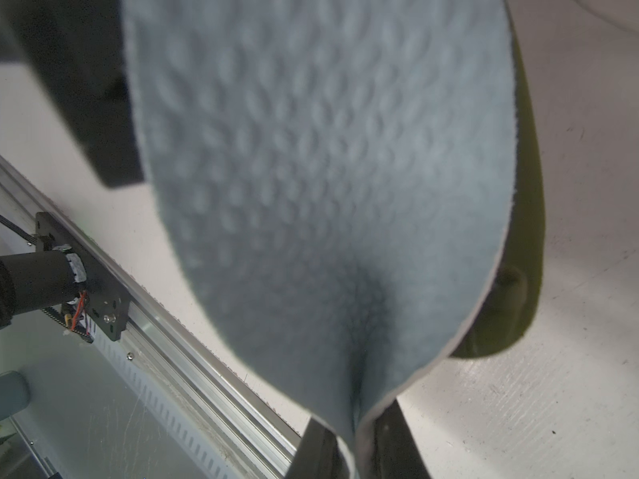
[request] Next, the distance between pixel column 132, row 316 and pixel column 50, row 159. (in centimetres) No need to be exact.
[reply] 21 cm.
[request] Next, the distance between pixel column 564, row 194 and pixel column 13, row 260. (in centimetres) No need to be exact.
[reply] 50 cm.
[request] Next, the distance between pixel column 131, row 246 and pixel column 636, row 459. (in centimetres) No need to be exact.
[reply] 40 cm.
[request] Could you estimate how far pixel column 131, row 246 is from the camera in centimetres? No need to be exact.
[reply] 29 cm.
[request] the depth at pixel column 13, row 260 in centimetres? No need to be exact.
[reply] 31 cm.
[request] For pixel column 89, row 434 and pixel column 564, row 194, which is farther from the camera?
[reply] Pixel column 89, row 434.
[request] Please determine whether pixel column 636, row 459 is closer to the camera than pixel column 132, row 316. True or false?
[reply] True.
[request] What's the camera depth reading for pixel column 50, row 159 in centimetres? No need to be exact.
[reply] 34 cm.
